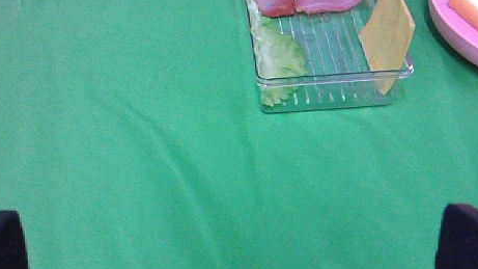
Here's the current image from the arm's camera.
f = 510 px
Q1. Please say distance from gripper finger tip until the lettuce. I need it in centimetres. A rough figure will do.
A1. 39 centimeters

